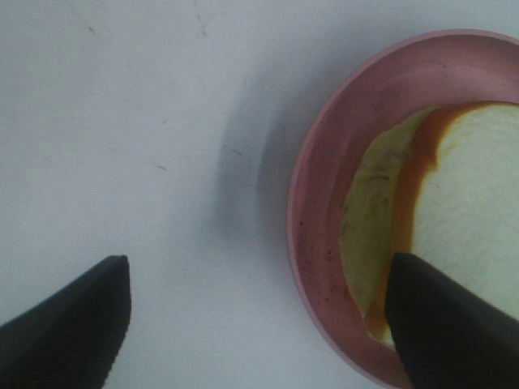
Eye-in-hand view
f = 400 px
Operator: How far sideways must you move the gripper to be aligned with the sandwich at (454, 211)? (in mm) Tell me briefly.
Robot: Should be 103 mm right.
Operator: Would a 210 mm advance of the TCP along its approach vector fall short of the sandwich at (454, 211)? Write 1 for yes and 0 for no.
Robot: 0
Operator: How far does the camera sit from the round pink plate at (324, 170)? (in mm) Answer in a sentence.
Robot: That's 248 mm.
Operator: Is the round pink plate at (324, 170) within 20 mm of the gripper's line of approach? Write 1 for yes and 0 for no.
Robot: 0
